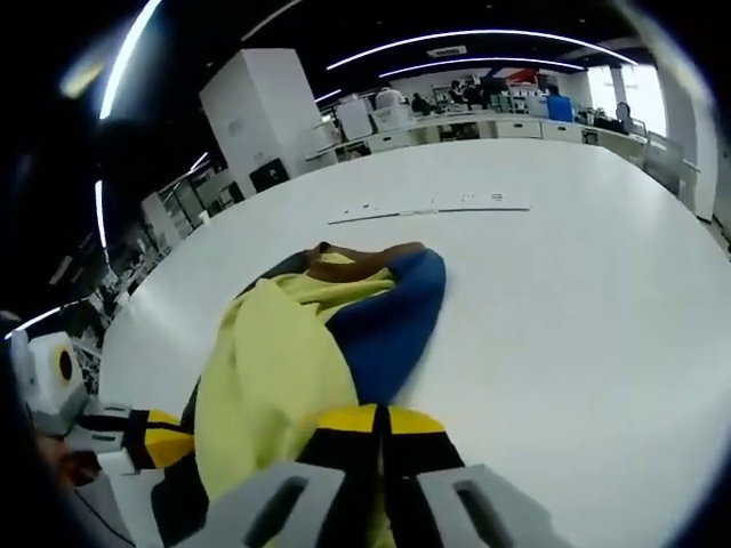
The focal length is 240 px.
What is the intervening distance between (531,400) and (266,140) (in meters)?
2.698

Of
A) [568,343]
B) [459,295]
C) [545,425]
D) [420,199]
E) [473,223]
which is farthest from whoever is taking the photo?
[420,199]

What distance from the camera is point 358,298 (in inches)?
7.09

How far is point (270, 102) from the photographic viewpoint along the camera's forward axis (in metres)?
1.672

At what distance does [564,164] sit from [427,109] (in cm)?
469.8

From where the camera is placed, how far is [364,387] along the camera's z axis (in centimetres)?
12.5

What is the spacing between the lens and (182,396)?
0.586 ft

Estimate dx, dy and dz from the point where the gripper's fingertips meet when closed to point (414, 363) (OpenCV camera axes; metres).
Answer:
(0.011, -0.013, 0.014)

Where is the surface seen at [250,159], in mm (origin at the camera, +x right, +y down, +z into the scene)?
(-1389, -1480, 2073)

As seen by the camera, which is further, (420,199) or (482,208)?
(420,199)

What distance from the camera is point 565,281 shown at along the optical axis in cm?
15.3

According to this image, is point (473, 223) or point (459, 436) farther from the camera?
point (473, 223)

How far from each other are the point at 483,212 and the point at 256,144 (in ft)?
8.648

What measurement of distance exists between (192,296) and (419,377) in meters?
0.445

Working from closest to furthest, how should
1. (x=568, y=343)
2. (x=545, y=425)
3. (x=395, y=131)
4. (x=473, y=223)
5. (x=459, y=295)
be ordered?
(x=545, y=425) → (x=568, y=343) → (x=459, y=295) → (x=473, y=223) → (x=395, y=131)

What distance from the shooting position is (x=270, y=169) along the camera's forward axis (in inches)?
79.48

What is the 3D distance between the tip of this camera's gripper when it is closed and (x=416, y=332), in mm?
40

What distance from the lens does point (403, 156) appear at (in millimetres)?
644

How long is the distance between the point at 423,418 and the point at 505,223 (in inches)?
9.15

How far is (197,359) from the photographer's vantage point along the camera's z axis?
0.218m

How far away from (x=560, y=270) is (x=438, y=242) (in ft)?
0.418

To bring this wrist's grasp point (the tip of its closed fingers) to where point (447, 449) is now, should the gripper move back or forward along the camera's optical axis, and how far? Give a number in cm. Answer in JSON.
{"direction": "back", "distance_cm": 5.6}

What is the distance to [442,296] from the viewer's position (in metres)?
0.178

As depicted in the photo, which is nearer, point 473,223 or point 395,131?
point 473,223

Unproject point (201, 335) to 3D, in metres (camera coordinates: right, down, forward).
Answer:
(-0.232, 0.055, 0.253)

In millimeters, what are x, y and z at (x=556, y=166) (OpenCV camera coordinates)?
(379, -270, 349)

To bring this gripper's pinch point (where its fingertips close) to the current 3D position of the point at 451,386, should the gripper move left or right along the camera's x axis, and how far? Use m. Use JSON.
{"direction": "right", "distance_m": 0.032}
